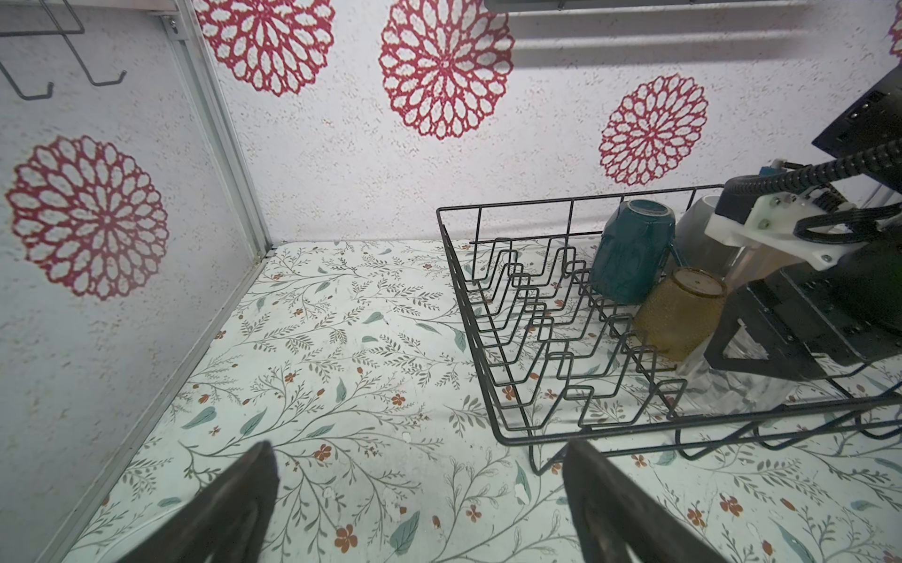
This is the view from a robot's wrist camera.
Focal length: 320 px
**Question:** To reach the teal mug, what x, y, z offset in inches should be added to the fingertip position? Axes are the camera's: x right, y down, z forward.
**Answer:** (9.8, -3.8, 11.1)

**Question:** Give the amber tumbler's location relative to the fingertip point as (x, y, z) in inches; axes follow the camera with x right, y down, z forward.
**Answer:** (10.5, -0.5, 9.5)

